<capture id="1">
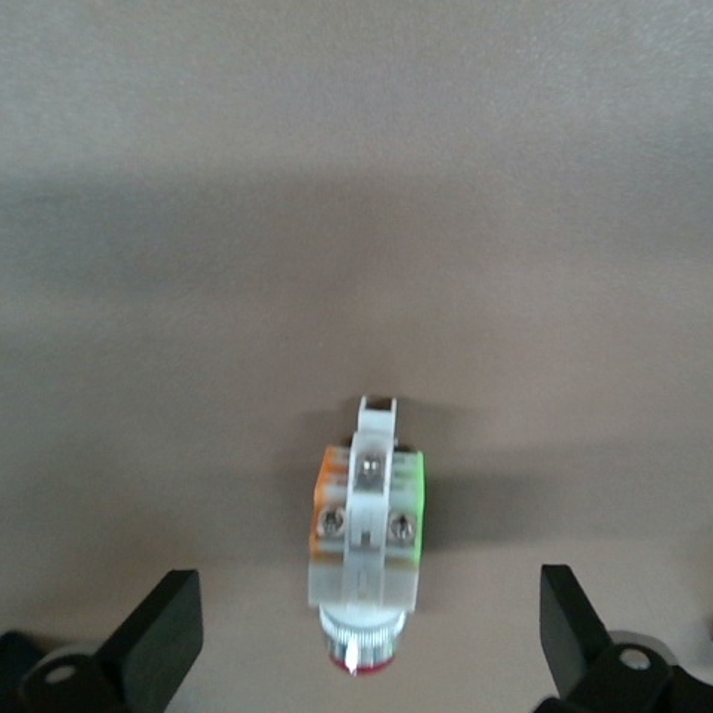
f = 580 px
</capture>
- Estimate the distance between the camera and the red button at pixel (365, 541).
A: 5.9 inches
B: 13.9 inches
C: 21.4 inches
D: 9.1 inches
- A
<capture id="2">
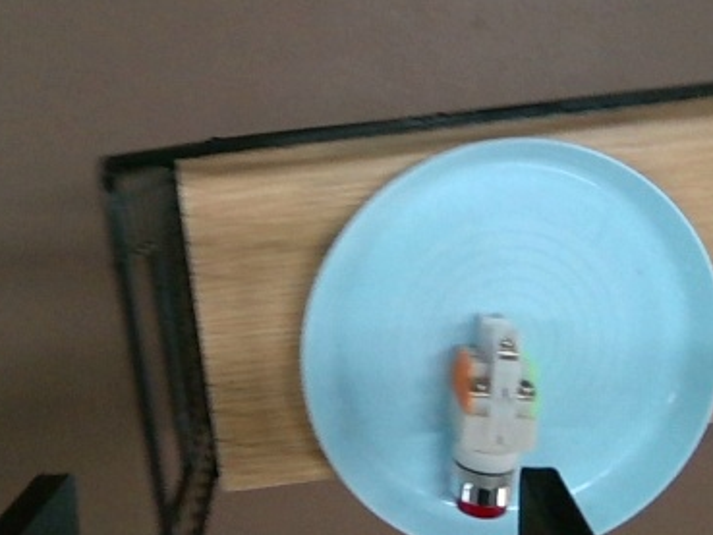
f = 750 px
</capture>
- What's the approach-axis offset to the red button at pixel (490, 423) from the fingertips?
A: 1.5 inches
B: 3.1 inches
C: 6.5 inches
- C
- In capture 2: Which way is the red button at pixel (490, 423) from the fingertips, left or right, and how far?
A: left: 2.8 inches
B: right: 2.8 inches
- B
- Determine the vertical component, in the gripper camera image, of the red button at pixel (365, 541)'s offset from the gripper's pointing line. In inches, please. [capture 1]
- up: 0.7 inches
